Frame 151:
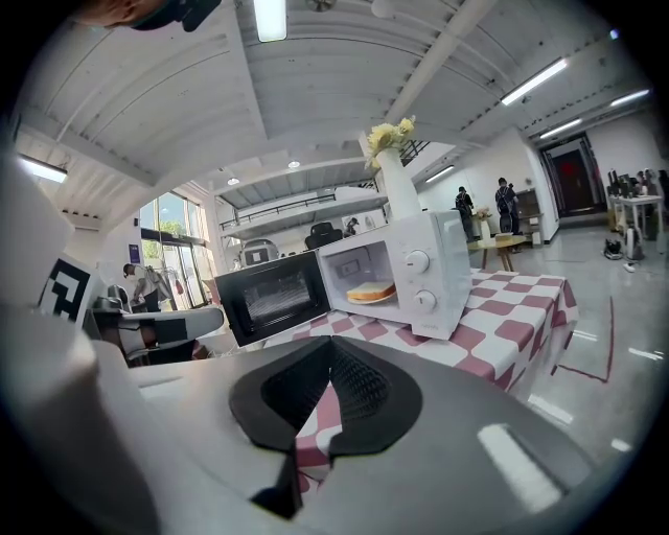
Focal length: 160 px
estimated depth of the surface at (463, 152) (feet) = 9
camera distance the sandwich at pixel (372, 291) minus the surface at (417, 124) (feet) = -5
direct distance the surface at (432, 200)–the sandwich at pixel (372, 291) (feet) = 17
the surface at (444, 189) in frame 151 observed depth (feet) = 12
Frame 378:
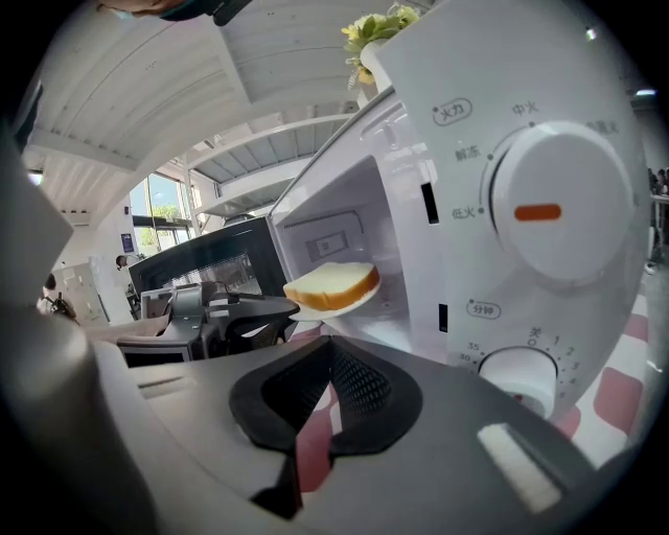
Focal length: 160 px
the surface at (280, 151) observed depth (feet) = 4
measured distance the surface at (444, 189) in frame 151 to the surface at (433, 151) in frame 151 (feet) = 4
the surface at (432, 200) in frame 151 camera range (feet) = 14
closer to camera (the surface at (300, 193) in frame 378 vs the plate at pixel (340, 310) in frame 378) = plate at pixel (340, 310) in frame 378
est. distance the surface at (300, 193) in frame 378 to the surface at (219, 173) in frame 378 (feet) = 6
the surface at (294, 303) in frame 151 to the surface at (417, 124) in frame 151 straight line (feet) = 11
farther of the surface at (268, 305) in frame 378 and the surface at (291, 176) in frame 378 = surface at (291, 176) in frame 378
